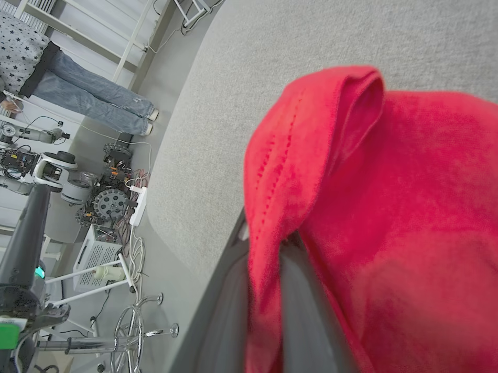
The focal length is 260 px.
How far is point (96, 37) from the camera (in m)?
2.45
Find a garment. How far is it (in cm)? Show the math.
Pixel: (77, 89)
Opposite edges: (87, 115), (107, 80)
Apparent size = √((107 − 87)² + (115 − 80)²) = 40 px
Real size ≈ 29.2 cm
Depth = focal length × real size / apparent size = 260 × 29.2 / 40 = 189.8 cm
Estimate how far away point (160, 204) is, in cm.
42.7
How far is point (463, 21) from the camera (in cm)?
14.0
